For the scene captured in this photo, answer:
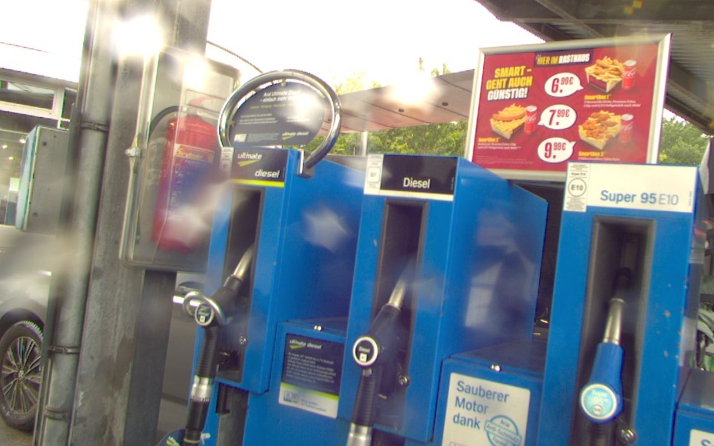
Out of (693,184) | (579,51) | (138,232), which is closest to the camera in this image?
(693,184)

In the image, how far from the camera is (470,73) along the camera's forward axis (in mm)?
1389

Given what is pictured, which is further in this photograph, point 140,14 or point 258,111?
point 140,14

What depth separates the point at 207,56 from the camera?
6.36 feet

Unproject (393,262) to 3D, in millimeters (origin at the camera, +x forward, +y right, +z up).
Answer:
(1745, 105, -107)

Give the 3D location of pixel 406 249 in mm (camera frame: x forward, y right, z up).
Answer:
(1851, 149, -77)

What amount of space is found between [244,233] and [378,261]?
0.48 metres

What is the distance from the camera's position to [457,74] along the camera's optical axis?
1.29 meters

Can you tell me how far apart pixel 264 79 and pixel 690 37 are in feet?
3.05

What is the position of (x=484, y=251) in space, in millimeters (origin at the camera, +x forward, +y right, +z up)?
(1283, 267, -57)

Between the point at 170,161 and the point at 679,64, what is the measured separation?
1293mm

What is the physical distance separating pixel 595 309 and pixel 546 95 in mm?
1132

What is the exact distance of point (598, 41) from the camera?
1.35 m

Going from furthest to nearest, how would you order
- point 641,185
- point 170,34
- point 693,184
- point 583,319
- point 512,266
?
point 583,319, point 170,34, point 512,266, point 641,185, point 693,184

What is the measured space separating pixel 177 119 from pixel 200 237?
344mm

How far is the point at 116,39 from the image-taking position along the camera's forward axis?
2.05m

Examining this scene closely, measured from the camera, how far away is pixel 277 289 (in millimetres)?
2958

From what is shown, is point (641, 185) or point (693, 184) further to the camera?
point (641, 185)

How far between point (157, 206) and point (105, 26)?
0.60 m

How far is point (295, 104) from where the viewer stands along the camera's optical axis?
4.78 feet

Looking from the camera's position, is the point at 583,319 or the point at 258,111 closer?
the point at 258,111

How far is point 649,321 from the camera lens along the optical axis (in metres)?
2.17

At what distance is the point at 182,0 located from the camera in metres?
1.94
